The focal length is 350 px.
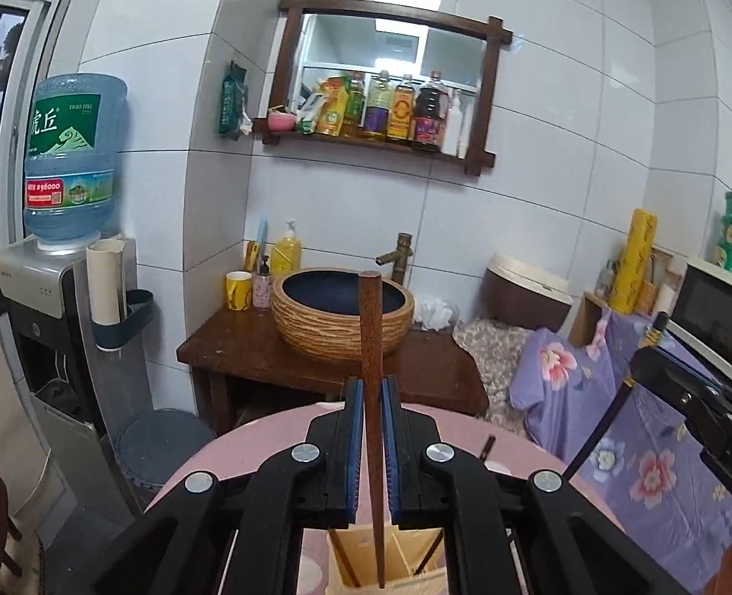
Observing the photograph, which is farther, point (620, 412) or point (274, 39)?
point (274, 39)

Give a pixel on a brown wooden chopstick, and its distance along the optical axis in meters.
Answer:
(370, 326), 0.110 meters

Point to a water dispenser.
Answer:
[70,163]

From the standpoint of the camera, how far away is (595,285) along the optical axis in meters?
1.137

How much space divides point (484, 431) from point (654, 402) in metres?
0.531

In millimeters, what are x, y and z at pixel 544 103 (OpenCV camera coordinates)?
(605, -664, 927)

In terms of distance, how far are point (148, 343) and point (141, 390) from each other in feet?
0.503

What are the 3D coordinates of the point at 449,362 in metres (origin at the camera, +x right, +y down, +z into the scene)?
(0.231, 0.180, 0.931)

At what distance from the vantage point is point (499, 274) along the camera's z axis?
3.129 feet

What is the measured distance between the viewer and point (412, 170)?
1047 mm

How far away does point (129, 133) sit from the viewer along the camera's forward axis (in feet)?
2.129

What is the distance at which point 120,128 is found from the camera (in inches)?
25.26

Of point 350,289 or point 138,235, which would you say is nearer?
point 138,235

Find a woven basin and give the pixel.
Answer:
[342,315]

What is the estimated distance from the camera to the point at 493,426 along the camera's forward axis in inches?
26.50

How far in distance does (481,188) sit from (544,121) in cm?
34.6

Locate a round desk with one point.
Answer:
[255,459]

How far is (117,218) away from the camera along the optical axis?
0.727m

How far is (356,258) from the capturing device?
1152mm

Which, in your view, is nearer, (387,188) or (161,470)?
(161,470)

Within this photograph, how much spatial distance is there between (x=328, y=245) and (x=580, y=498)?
1121 millimetres
